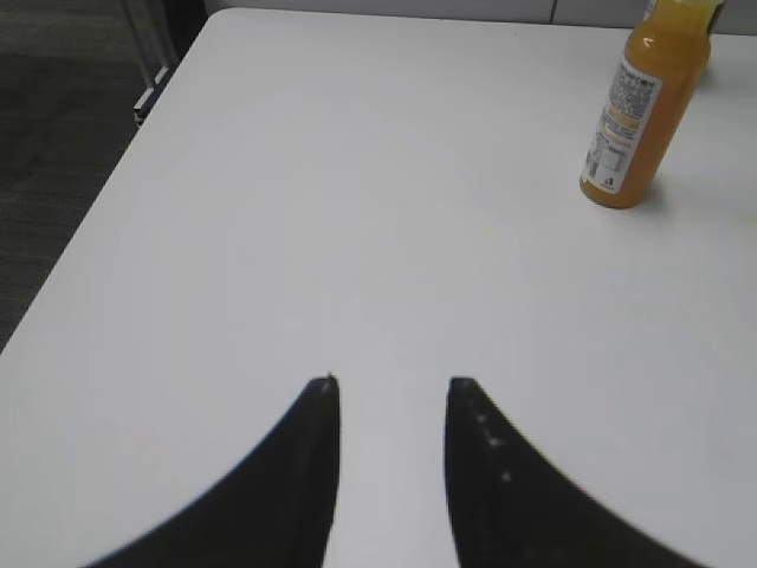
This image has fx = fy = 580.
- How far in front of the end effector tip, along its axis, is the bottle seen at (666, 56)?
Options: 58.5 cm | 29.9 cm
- 29.9 cm
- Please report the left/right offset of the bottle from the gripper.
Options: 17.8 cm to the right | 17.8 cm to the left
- 17.8 cm to the right
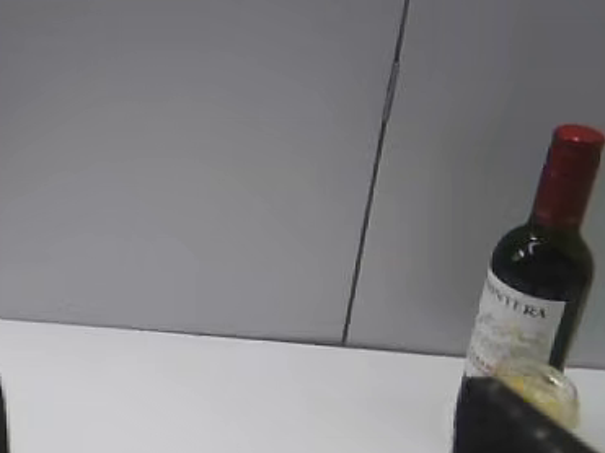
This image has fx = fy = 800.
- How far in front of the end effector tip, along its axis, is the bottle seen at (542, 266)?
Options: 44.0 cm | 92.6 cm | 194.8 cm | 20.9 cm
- 20.9 cm
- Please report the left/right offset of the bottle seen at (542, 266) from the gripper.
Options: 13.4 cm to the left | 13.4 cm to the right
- 13.4 cm to the right
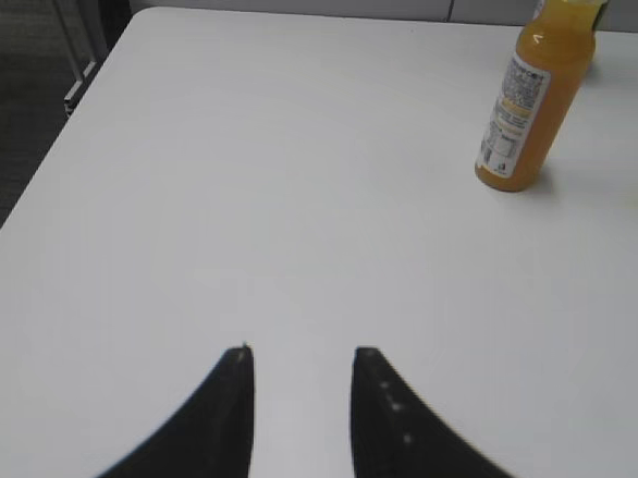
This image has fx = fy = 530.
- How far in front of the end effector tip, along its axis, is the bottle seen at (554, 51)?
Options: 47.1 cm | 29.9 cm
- 29.9 cm
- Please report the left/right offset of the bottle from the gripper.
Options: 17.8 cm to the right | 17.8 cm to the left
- 17.8 cm to the right
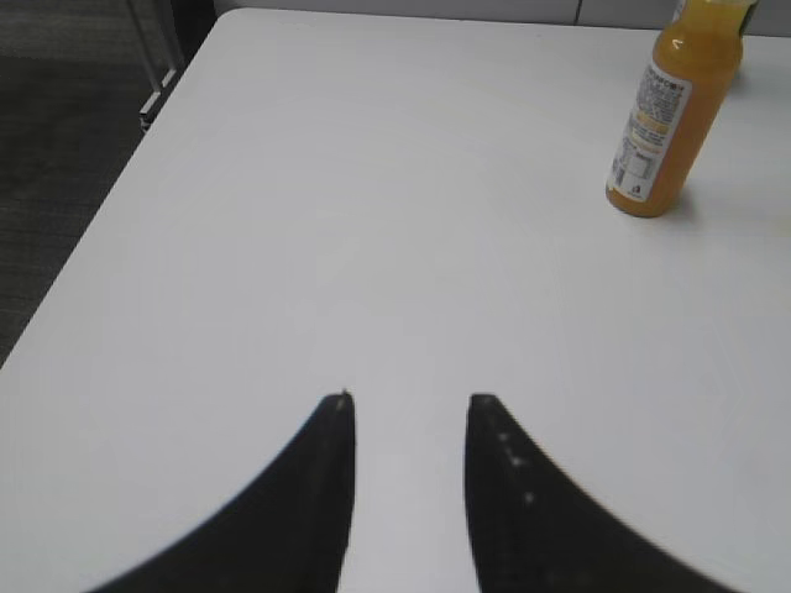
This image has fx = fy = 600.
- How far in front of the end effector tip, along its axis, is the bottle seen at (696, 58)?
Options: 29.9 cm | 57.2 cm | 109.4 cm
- 29.9 cm
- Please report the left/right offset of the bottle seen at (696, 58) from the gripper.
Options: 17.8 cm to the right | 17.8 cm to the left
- 17.8 cm to the right
